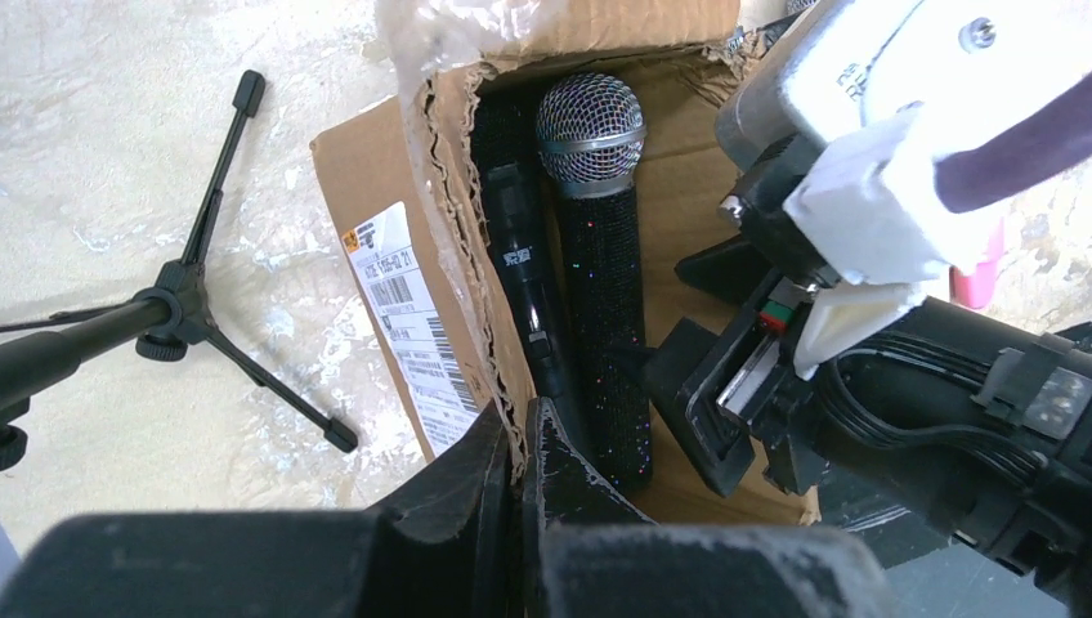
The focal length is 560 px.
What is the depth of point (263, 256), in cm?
31.0
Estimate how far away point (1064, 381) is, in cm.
12.5
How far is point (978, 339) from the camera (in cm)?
13.7
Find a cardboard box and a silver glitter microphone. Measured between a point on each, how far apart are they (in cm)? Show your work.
Cardboard box: at (643, 39), depth ≈ 17.2 cm
Silver glitter microphone: at (593, 131), depth ≈ 23.5 cm
Offset across the image ≈ 1.4 cm
Depth offset = 23.5 - 17.2 = 6.3 cm
Total distance = √(offset across the image² + depth offset²) = √(1.4² + 6.3²) = 6.5 cm
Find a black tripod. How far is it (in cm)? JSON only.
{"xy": [165, 318], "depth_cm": 26.3}
